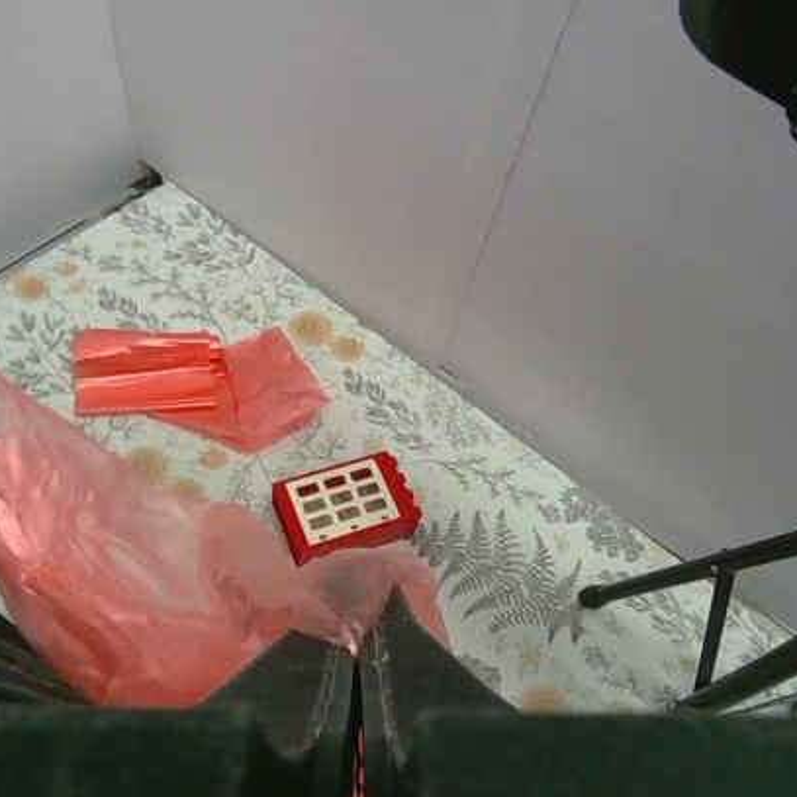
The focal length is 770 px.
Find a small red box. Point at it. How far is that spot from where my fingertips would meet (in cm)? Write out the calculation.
Where the fingertips would meet: pixel (359, 577), depth: about 14.9 cm
Small red box: pixel (355, 504), depth: about 58.2 cm
Forward = object depth - fingertip depth = 58.2 - 14.9 = 43.3 cm
Right of the fingertips: about -0.7 cm
Down from the fingertips: about 0.0 cm
Straight-line distance = sqrt(forward^2 + right^2 + down^2) = sqrt(43.3^2 + (-0.7)^2 + 0.0^2) = 43.3 cm
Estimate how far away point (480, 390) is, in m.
0.68
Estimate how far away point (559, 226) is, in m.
0.52
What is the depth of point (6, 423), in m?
0.21
